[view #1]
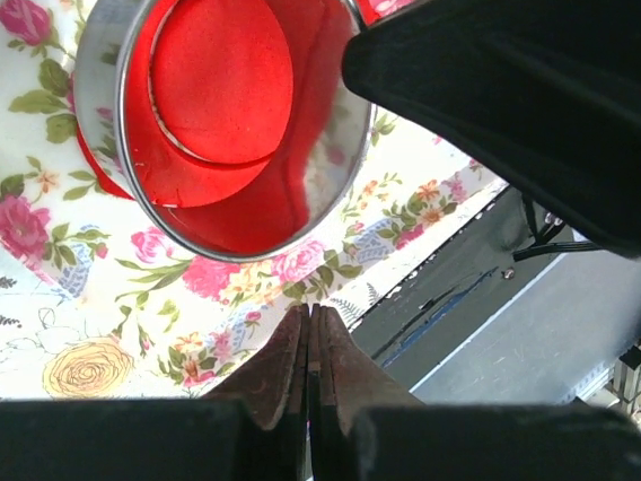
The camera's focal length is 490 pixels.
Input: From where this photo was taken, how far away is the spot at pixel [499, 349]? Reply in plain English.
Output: It's about 44.5 cm away.
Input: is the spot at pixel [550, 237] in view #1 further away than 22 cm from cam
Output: Yep.
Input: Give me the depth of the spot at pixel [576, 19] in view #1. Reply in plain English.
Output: 8.9 cm, roughly.
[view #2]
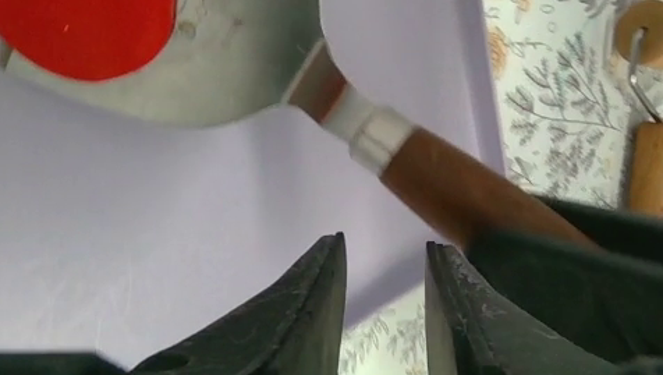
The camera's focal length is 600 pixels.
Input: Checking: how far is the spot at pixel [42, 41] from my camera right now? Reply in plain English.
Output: Approximately 17.7 cm.
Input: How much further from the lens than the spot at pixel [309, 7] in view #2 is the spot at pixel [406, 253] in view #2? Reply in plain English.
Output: The spot at pixel [406, 253] in view #2 sits 11.5 cm further back.
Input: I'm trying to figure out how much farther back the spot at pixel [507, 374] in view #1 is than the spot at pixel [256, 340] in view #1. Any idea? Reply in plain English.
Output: 23.6 cm.
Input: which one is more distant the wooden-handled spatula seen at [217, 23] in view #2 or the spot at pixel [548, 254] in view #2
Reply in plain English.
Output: The wooden-handled spatula seen at [217, 23] in view #2 is further away.
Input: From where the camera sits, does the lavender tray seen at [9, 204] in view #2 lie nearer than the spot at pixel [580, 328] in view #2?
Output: Nope.
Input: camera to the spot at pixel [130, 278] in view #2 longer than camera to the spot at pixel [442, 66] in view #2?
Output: Nope.
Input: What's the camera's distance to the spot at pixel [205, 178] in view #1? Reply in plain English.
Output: It's about 19.3 cm away.
